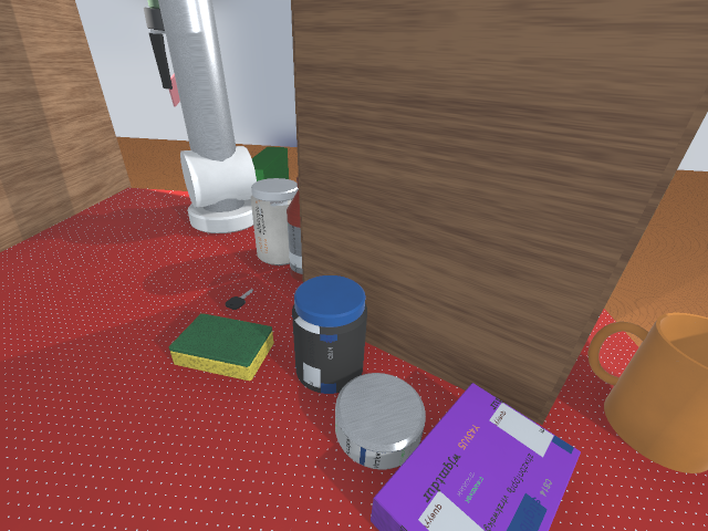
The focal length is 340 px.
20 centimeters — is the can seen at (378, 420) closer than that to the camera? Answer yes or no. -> no
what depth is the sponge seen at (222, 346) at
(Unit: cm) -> 38.8 centimeters, roughly.
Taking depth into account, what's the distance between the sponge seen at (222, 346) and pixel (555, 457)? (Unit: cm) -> The distance is about 33.8 centimeters.
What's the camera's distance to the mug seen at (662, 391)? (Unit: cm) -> Depth: 30.3 centimeters.
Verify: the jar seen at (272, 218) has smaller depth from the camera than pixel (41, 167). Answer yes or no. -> yes
